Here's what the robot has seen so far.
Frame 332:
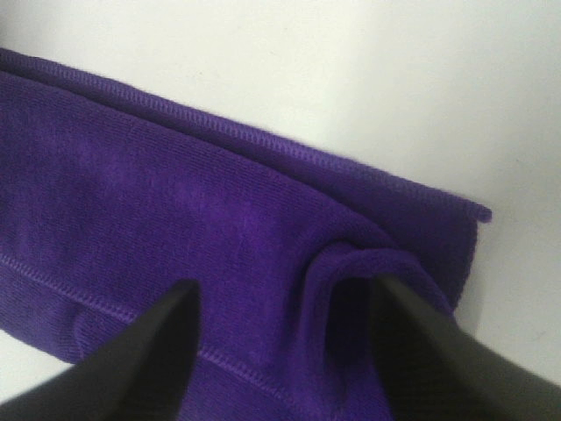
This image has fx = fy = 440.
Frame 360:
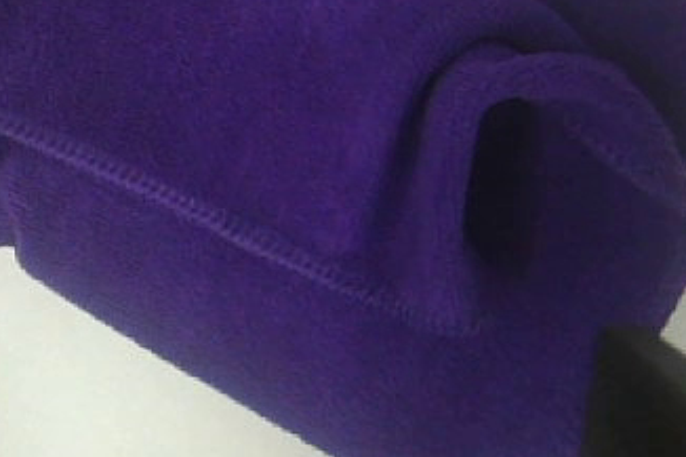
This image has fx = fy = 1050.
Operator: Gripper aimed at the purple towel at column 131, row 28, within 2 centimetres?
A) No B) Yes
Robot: A) No
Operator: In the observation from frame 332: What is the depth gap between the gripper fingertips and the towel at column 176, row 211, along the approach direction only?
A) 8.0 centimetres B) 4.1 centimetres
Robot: A) 8.0 centimetres
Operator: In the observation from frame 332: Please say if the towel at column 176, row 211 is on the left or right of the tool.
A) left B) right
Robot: A) left
